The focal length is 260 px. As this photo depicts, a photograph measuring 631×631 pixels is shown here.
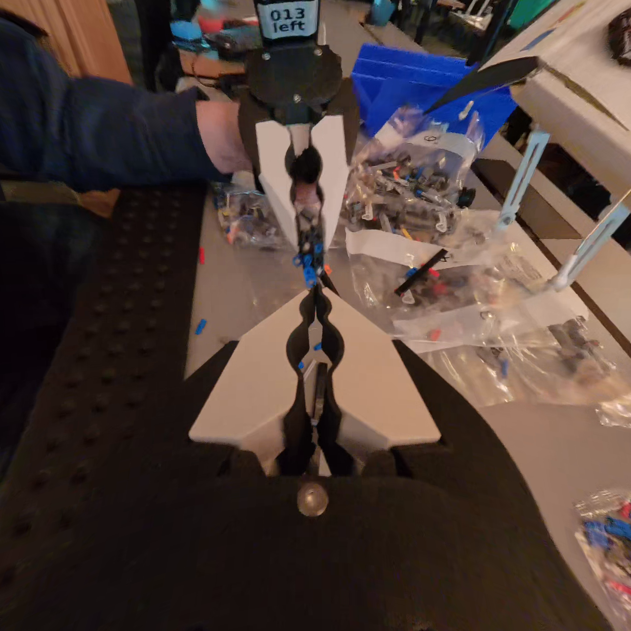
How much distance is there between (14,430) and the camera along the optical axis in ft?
0.928

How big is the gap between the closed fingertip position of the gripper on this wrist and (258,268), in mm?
180

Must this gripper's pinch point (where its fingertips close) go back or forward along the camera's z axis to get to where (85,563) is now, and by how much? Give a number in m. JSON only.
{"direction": "back", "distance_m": 0.108}

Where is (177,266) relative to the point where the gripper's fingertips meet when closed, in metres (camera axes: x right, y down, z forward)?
(-0.143, -0.036, 0.122)

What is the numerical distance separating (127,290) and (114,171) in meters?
0.162

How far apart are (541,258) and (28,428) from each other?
0.602 m

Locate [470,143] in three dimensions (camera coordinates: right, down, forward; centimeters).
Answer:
(25.5, -28.3, 43.6)

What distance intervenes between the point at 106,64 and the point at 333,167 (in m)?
0.674

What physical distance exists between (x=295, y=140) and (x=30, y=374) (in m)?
0.399

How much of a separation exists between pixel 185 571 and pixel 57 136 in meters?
0.415

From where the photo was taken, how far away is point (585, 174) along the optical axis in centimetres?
164.9

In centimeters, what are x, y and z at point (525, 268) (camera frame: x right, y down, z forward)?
(26.5, -5.9, 33.4)

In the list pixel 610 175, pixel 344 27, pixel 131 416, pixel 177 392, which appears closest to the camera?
pixel 177 392

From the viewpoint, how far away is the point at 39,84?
0.860 ft

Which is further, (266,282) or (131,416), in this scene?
(266,282)

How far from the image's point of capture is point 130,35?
2626 mm

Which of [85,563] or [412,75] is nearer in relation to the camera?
[85,563]

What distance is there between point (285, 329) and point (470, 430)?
6.5 cm

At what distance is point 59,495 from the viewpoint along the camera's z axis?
0.163m

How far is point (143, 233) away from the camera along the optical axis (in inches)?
11.47

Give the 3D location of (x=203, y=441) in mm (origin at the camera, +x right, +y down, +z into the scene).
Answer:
(-27, 30, 63)

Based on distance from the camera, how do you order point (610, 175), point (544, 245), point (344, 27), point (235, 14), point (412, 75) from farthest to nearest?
point (344, 27)
point (235, 14)
point (412, 75)
point (544, 245)
point (610, 175)

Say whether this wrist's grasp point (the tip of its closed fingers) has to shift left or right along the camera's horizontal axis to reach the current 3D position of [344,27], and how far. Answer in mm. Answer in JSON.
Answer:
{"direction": "right", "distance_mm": 106}

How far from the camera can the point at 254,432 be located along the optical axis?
65 mm

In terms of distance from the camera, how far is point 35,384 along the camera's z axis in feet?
1.031

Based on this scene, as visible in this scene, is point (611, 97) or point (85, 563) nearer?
point (85, 563)

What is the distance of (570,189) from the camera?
165.4 cm
